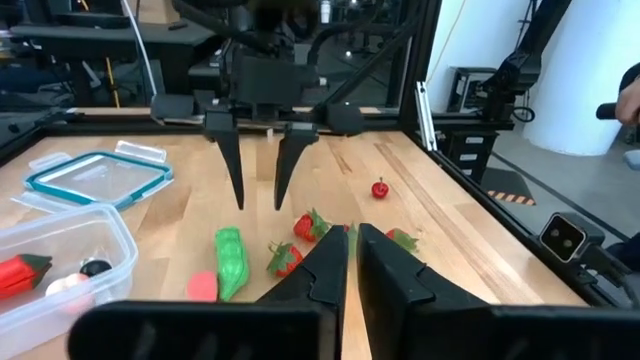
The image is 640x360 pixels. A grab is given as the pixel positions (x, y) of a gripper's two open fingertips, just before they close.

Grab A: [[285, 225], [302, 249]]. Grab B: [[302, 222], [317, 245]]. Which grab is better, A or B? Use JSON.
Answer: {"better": "B", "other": "slips"}

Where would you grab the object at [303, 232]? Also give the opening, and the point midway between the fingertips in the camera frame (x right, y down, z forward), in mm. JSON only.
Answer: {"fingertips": [[283, 243], [331, 221]], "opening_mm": 73, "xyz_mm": [-17, 58, 389]}

